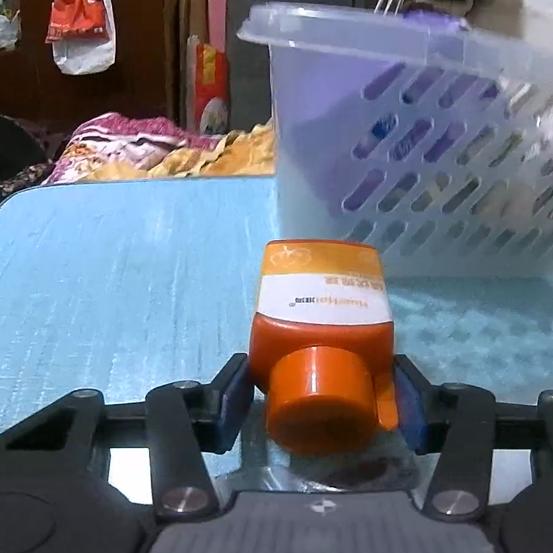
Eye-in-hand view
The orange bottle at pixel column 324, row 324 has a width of 45 millimeters.
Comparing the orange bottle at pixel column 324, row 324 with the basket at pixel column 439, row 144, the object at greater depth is the basket.
